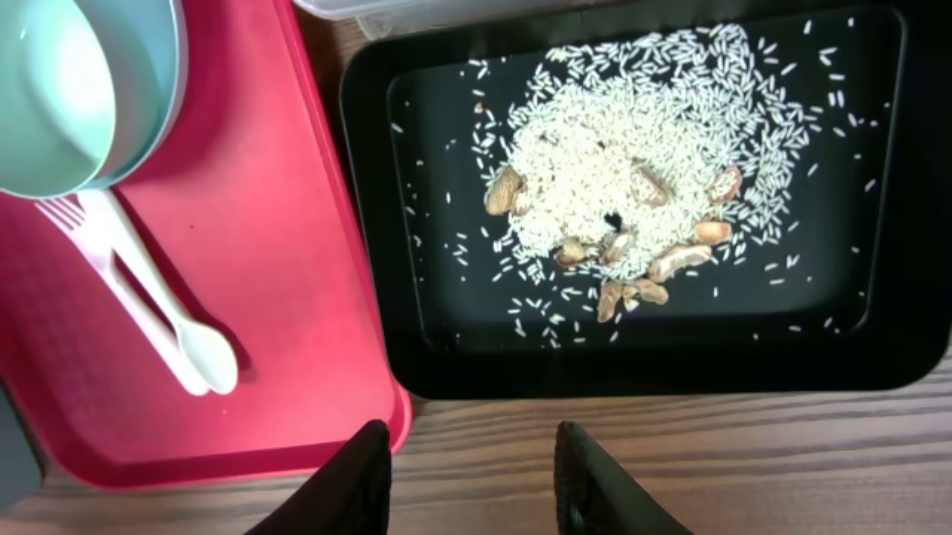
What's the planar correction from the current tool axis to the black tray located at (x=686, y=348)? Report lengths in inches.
right by 4.8in and down by 3.3in
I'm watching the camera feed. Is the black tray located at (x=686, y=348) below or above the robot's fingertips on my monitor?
above
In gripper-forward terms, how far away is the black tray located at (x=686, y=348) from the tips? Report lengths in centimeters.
about 15.9cm
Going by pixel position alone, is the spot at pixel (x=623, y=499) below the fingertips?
yes
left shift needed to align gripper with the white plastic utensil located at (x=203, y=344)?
yes
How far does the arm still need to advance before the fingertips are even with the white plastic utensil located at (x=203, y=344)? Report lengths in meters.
about 0.193m
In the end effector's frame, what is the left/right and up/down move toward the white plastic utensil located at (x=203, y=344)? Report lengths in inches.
left by 7.0in and down by 4.2in
